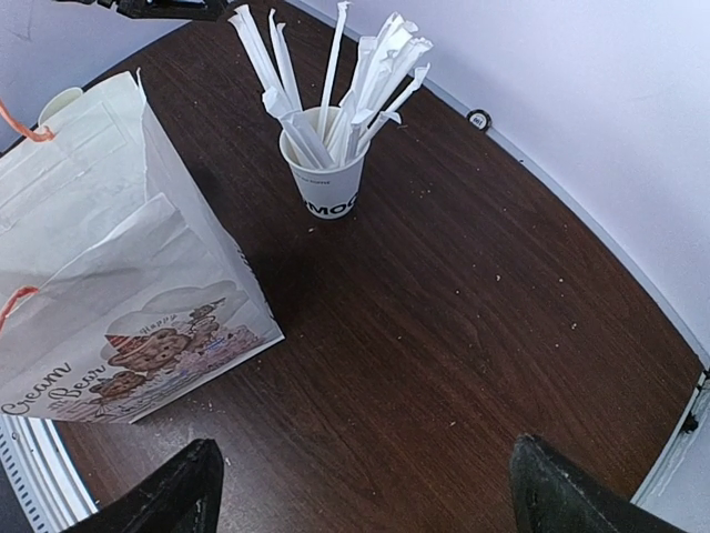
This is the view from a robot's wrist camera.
Operator: Judging by depth only, is the surface at 293,395 nearer to the viewer than the bag at 112,268?
[a] Yes
[b] No
Robot: b
Operator: Judging by depth only, is the surface at 579,197 nearer to the viewer than the surface at 166,78?
[a] Yes
[b] No
Robot: a
Operator: Judging by depth only, is the surface at 277,41 nearer to the viewer than the surface at 612,356?
[a] No
[b] Yes
Robot: b
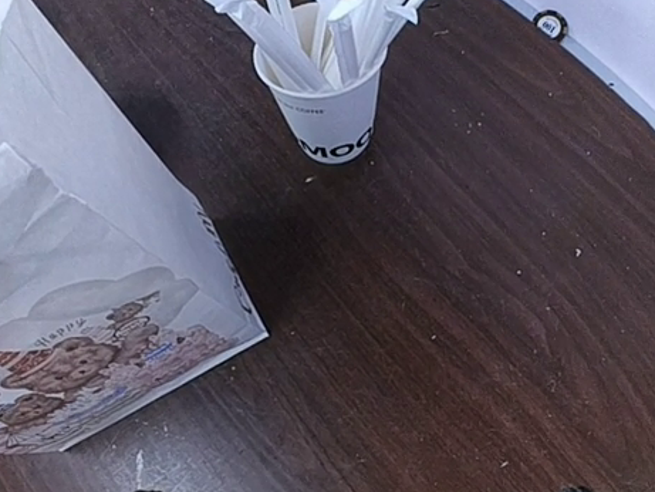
Operator: Judging by depth only, is the surface at 390,369 nearer to the viewer than the bag at 33,245?
[a] No
[b] Yes
Robot: a
Operator: Judging by depth only, is the surface at 61,432 nearer to the viewer than the surface at 632,290?
[a] Yes
[b] No
Robot: a
Operator: Judging by depth only, is the surface at 188,151 nearer to the viewer than the surface at 218,381?
[a] No
[b] Yes
Robot: a
